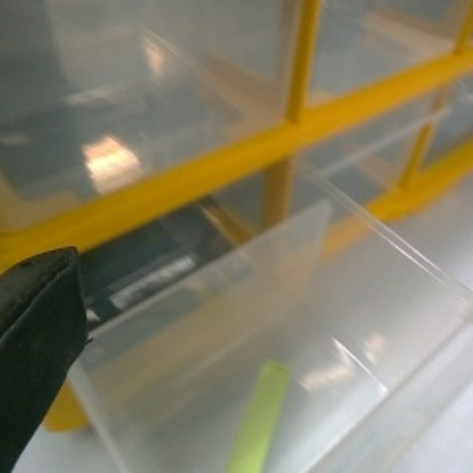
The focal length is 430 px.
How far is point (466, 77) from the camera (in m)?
0.241
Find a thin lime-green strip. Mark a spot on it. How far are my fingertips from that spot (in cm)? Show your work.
Where the fingertips would meet: at (275, 265), depth ≈ 11.4 cm
Thin lime-green strip: at (257, 432), depth ≈ 18.1 cm
Ahead = object depth − fingertip depth = 18.1 − 11.4 = 6.7 cm
Right of the fingertips ≈ -0.2 cm
Down from the fingertips ≈ 7.5 cm
Straight-line distance = √(ahead² + right² + down²) = √(6.7² + (-0.2)² + 7.5²) = 10.1 cm
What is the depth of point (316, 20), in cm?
14.8
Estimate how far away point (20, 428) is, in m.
0.067
